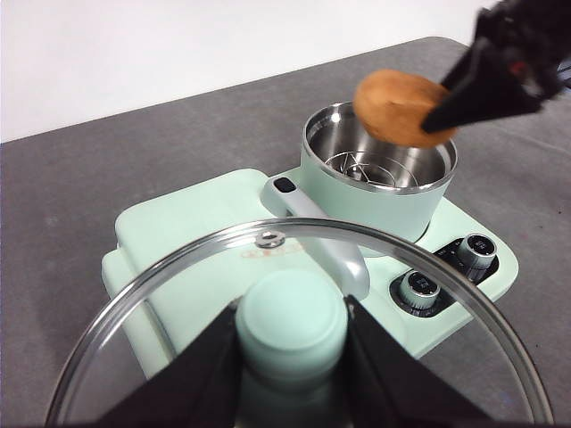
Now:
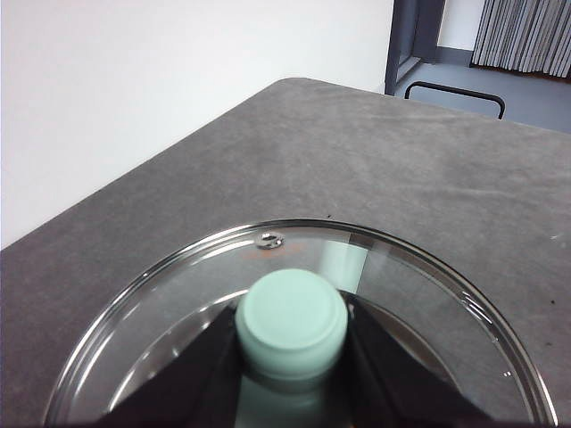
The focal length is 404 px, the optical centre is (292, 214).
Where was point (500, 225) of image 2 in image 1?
[553, 167]
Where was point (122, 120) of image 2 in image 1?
[315, 31]
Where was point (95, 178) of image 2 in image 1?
[286, 64]
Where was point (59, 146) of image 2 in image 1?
[276, 35]
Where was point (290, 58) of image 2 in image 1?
[445, 21]
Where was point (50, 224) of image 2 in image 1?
[256, 82]
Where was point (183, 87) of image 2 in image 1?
[359, 20]
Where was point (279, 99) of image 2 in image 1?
[425, 49]
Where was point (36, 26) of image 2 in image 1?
out of view
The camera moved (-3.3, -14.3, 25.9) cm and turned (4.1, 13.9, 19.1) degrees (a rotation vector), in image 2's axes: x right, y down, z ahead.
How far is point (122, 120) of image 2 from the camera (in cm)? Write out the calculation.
Match in image 1: (315, 31)
Lens distortion: small
With the camera's turn undone = (315, 31) rotated by (-4.1, -13.9, -19.1) degrees = (161, 78)
Disparity in y = 78 − 120 = -42 px
Pixels from centre = 78 − 214 = -136 px
Depth = (focal length × move down − pixels from centre × move ahead) / disparity = (404 × (-14.3) − (-136) × 25.9) / (-42) = (-5777.2 − (-3522.4)) / (-42) = -2254.8 / (-42) = 53.7 cm
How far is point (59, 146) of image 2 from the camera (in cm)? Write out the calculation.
Match in image 1: (276, 35)
Lens distortion: small
With the camera's turn undone = (276, 35) rotated by (-4.1, -13.9, -19.1) degrees = (123, 91)
Disparity in x = 123 − 59 = 64 px
Pixels from centre = 123 − 292 = -169 px
Depth = (focal length × move right − pixels from centre × move ahead) / disparity = (404 × (-3.3) − (-169) × 25.9) / 64 = (-1333.2 − (-4377.1)) / 64 = 3043.9 / 64 = 47.6 cm
